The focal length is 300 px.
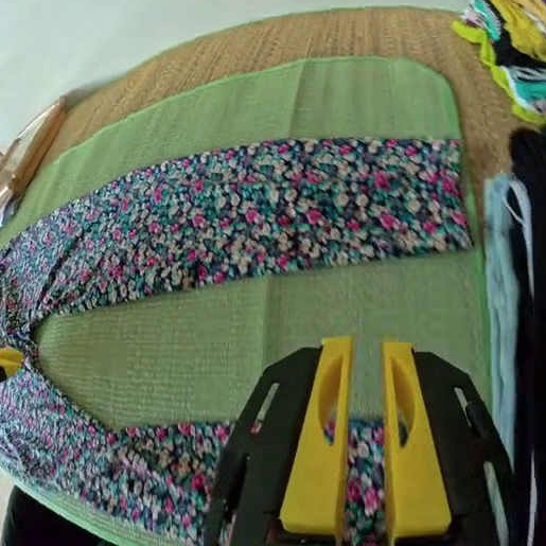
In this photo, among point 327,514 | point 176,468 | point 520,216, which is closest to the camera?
point 327,514

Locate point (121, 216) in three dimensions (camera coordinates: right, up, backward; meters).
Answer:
(-0.228, 0.091, -0.438)

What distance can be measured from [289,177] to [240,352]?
0.192 metres

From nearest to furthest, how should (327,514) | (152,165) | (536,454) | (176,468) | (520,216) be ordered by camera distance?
(327,514)
(536,454)
(520,216)
(176,468)
(152,165)

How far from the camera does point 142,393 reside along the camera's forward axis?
0.307m

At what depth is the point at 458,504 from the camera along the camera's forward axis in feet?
0.138

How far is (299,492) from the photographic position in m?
0.056

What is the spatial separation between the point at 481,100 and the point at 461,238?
0.820 feet

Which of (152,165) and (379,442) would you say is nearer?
(379,442)

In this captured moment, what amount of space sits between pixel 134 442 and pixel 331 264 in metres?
0.280

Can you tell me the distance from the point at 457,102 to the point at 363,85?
0.422 ft

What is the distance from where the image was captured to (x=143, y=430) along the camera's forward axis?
0.939 feet

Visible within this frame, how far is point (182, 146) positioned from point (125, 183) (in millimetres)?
110

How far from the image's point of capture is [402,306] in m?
0.240

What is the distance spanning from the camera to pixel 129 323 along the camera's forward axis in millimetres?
350

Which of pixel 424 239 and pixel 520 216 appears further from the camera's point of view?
pixel 424 239

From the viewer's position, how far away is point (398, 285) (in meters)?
0.249

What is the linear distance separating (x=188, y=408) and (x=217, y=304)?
0.107 metres

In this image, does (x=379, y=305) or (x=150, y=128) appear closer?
(x=379, y=305)

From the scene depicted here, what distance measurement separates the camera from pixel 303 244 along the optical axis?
0.970 feet

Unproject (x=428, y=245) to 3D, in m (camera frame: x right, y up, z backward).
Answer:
(0.135, 0.030, -0.243)

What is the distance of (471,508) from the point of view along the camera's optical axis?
4.0 centimetres

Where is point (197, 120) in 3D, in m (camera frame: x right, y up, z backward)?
(-0.130, 0.242, -0.462)
